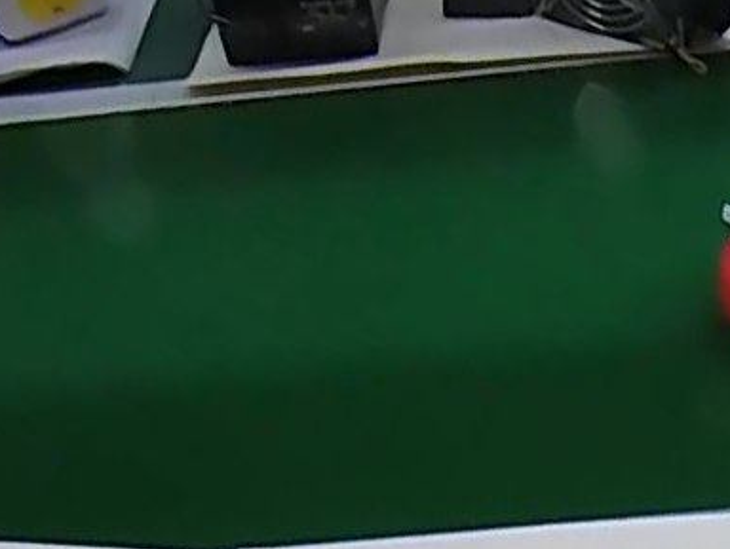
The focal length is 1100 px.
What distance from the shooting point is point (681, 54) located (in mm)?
730

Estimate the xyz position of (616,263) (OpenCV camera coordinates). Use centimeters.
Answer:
(21.6, -1.0, 93.6)

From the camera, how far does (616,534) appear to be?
0.41m

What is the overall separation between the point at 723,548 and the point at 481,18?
0.56m

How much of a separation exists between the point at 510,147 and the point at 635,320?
0.19 meters

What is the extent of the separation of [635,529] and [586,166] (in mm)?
540

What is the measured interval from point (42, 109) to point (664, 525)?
1.880ft

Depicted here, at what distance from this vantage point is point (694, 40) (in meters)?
0.73

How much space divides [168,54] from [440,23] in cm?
23.1

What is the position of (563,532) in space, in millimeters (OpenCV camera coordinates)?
(76, 98, 416)

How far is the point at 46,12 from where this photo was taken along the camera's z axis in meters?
0.94

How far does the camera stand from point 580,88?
87.5 centimetres

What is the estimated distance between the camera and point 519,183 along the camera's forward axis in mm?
936

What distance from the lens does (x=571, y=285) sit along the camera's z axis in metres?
0.96

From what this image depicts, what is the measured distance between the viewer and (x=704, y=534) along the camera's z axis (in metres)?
0.40

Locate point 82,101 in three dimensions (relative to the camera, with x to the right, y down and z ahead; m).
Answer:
(-0.205, -0.126, 0.824)

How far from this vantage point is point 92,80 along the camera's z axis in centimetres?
85.6

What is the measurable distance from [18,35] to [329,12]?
29.0cm
